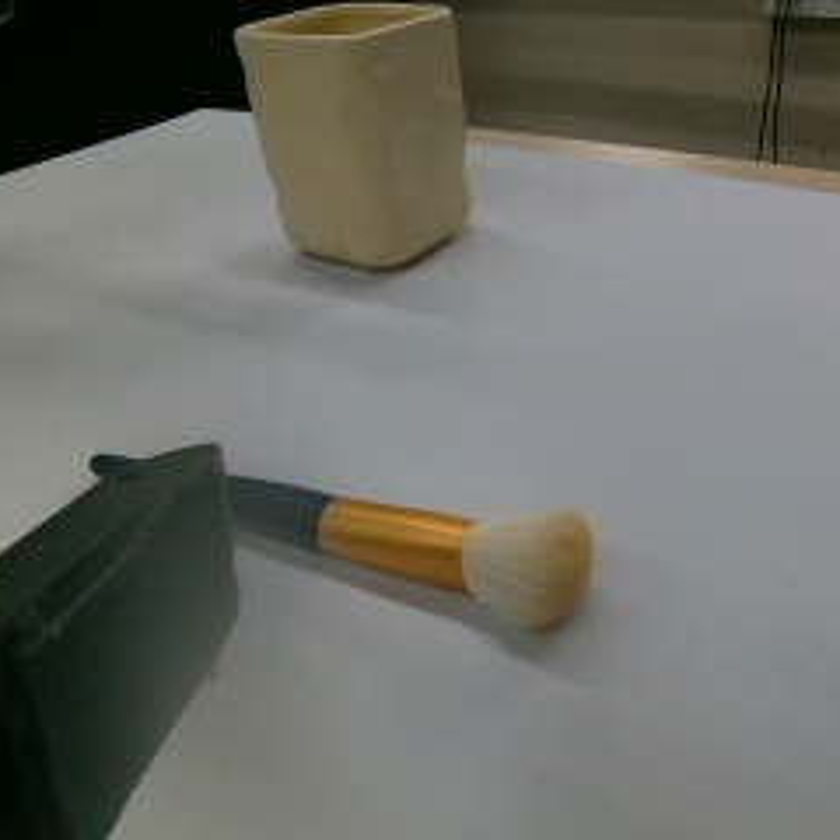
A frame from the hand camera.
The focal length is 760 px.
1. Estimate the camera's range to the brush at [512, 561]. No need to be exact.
18 cm
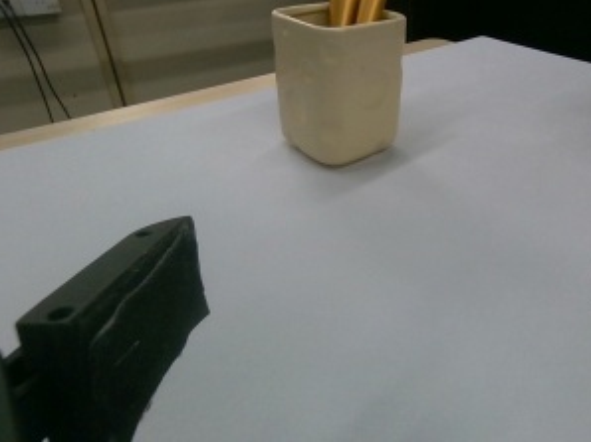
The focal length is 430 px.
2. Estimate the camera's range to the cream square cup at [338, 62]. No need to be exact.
29 cm
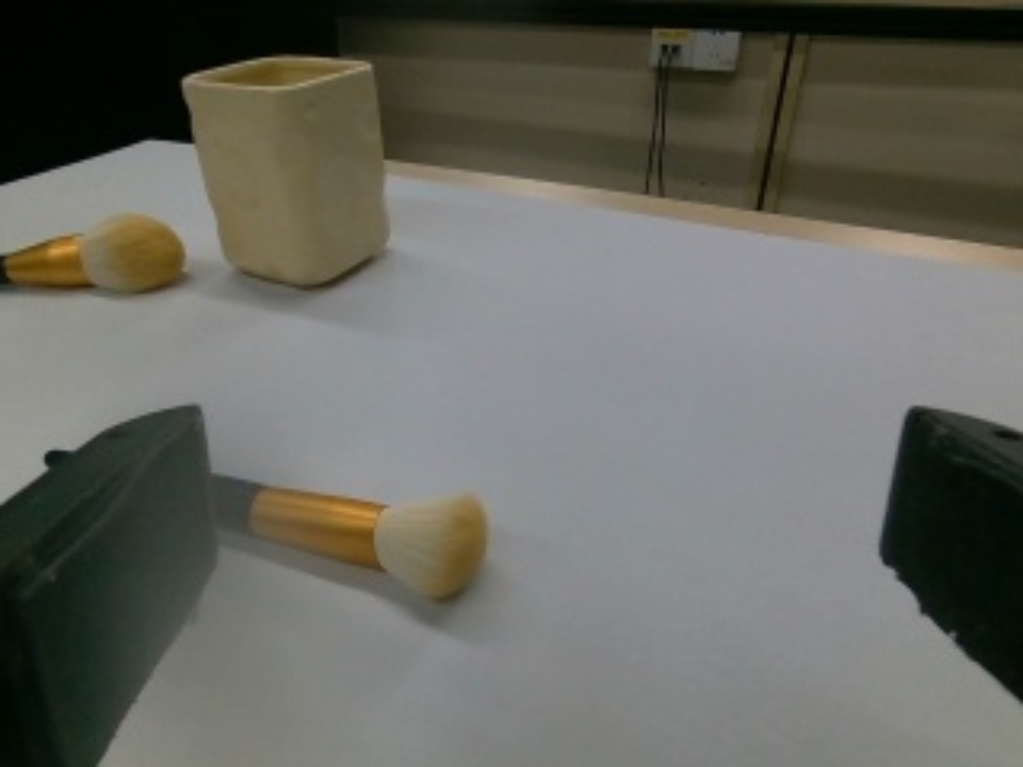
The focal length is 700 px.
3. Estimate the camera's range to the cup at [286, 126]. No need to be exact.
34 cm
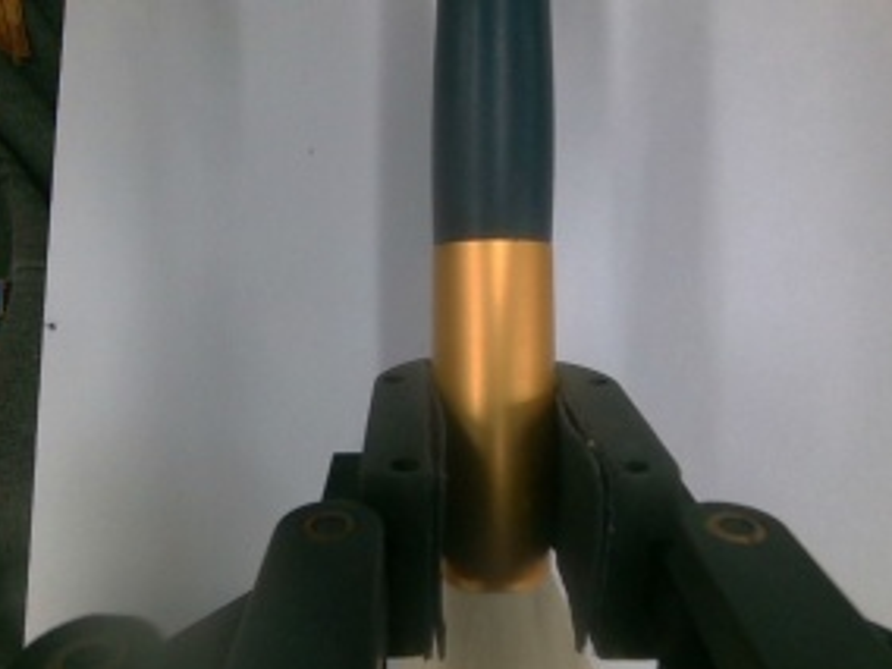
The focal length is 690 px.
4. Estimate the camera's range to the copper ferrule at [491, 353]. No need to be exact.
8 cm
